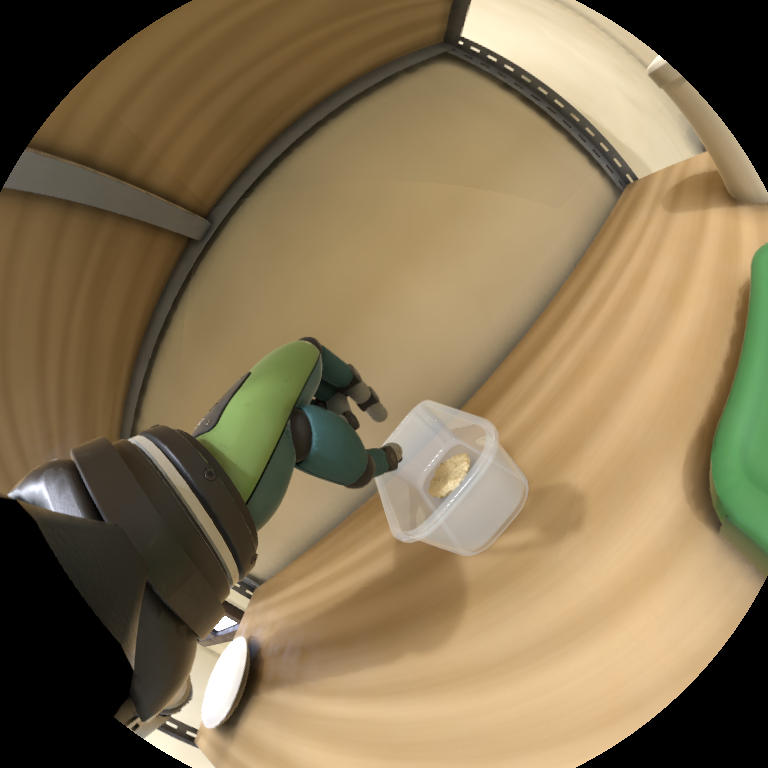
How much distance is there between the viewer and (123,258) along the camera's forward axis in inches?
6.80

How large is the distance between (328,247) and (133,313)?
31.5cm

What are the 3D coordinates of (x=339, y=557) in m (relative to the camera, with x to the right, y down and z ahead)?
(-0.058, 0.227, 0.283)

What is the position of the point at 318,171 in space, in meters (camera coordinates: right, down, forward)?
(-0.091, -0.295, 0.266)

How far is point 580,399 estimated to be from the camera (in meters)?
0.154

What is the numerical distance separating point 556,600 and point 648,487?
71 mm

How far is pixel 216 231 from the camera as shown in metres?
0.282

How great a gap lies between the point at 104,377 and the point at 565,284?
2.339 ft

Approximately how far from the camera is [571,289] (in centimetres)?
25.4

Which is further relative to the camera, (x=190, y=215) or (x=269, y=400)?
(x=190, y=215)

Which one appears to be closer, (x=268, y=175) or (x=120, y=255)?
(x=120, y=255)

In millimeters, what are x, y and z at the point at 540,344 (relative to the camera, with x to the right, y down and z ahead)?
(175, -44, 251)

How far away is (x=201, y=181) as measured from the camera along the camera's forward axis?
0.655ft

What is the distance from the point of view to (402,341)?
32.1 cm

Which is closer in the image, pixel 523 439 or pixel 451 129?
pixel 523 439

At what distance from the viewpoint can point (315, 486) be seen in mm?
371

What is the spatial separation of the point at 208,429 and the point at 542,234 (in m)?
0.425

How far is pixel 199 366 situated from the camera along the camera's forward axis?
329 mm

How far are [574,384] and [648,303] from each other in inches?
4.04

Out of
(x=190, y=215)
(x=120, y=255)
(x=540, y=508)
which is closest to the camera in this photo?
(x=540, y=508)

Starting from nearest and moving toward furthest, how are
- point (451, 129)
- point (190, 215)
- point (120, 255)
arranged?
point (120, 255) → point (190, 215) → point (451, 129)

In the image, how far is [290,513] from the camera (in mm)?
386

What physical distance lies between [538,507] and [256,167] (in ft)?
1.603
